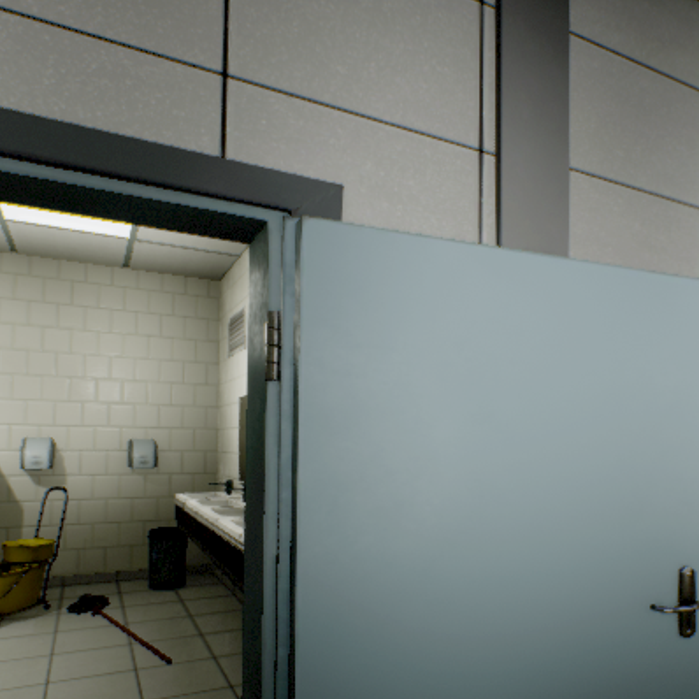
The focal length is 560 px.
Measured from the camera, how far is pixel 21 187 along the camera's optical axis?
138cm

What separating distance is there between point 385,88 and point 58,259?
5.12 metres

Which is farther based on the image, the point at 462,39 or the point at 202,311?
the point at 202,311

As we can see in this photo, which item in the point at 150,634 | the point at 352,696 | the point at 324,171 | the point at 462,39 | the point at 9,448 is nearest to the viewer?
the point at 352,696

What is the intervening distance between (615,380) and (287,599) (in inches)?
47.2

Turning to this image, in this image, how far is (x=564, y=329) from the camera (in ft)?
5.63

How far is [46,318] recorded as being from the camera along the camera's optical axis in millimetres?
5803

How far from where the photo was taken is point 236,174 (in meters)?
1.51

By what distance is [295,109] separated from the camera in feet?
5.35

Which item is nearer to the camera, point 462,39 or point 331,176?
point 331,176

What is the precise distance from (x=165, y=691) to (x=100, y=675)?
53 cm

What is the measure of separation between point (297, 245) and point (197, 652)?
3.37 m

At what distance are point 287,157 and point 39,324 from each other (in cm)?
510

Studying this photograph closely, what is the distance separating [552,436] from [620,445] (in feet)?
0.87

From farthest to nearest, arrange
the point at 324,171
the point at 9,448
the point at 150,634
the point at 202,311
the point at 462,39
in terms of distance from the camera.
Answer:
the point at 202,311 → the point at 9,448 → the point at 150,634 → the point at 462,39 → the point at 324,171

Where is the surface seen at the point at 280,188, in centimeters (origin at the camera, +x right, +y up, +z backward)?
(-18, 41, -155)

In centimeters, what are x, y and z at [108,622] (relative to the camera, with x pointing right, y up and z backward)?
(-195, -222, -432)

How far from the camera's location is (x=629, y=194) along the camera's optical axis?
85.5 inches

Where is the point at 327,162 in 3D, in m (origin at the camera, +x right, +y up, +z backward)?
(-0.06, 0.51, -1.65)

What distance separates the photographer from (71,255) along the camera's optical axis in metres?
5.78

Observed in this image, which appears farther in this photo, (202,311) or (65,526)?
(202,311)

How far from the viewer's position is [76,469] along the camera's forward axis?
567cm

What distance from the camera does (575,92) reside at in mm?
2112
